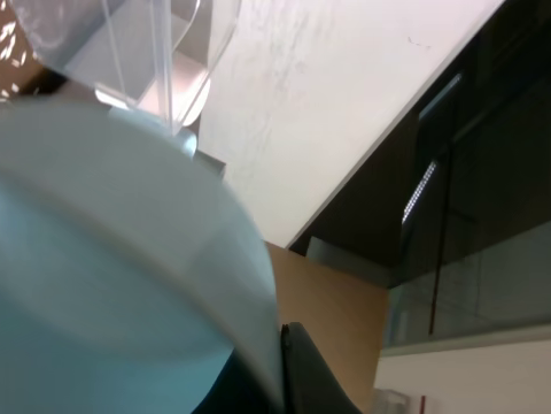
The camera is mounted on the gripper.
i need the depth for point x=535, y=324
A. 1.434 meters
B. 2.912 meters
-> A.
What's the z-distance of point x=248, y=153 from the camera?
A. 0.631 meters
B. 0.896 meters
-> B.
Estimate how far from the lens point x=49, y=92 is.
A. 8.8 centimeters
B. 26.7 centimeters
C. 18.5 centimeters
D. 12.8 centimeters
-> B.
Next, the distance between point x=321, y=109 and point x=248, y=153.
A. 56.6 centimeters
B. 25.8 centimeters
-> B.
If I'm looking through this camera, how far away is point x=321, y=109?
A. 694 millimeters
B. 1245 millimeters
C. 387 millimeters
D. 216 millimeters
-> A.
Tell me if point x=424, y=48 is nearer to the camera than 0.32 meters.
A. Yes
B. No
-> B.
